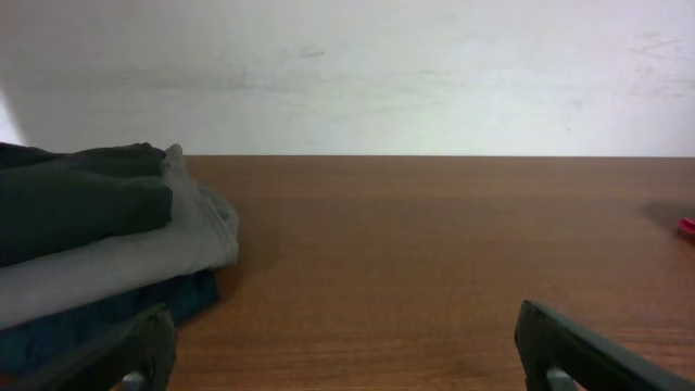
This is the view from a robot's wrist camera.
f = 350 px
Lining my fingers up with the cloth @ (80, 197) takes a sideways move of 21 cm left.
For the TCP to aim directly at the fabric @ (35, 341), the required in-plane correction is 22 cm left and 13 cm down.
Moving straight along its axis, the tool tip reaches the level of the cloth @ (80, 197) after 17 cm.
Ignoring sideways offset, the fabric @ (35, 341) is ahead of the fingertips along the tool axis by 11 cm.
